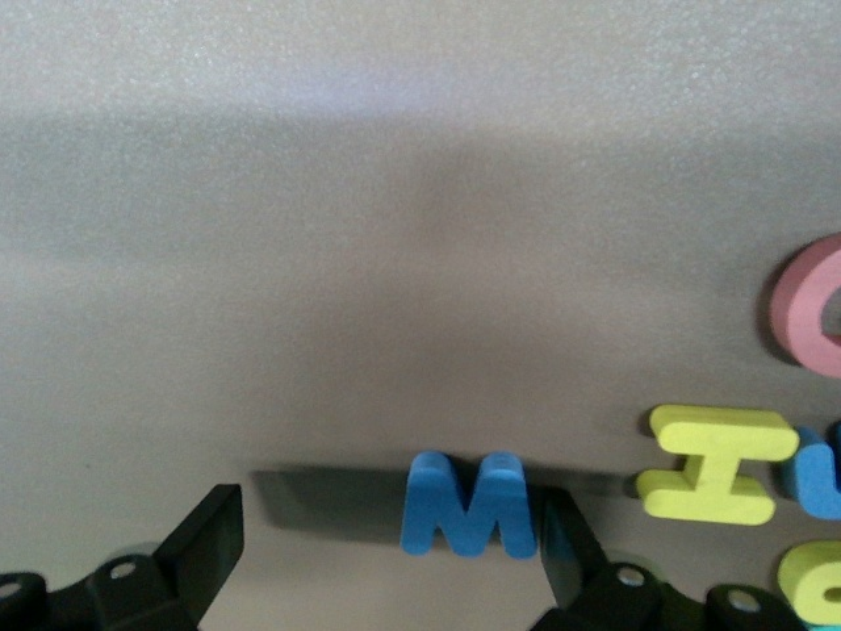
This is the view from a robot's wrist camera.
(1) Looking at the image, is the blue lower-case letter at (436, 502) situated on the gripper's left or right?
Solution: In the photo, the blue lower-case letter at (436, 502) is found to the right of the gripper.
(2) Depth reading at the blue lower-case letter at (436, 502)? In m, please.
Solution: The blue lower-case letter at (436, 502) appears at a camera distance of 0.136 m.
